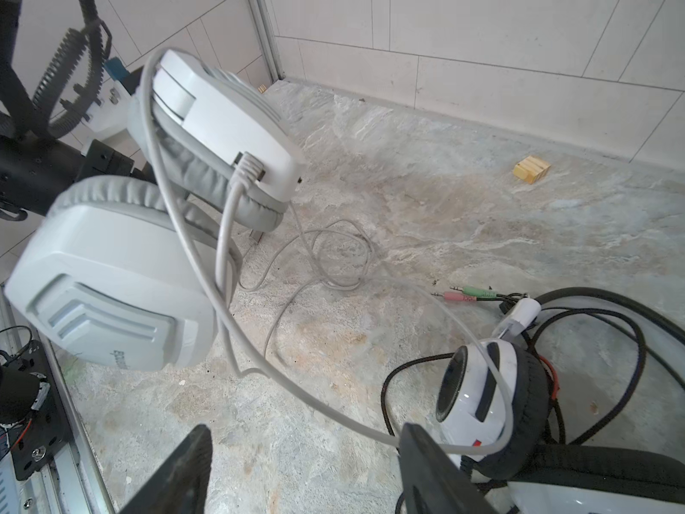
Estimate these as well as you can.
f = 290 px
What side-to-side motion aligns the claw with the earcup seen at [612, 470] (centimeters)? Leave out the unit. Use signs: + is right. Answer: 18.3
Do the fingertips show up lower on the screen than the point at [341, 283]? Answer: yes
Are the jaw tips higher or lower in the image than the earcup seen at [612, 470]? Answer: higher
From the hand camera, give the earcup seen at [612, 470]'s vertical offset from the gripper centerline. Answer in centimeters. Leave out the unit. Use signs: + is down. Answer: 8.3
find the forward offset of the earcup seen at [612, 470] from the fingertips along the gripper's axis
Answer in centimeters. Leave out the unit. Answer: 4.0
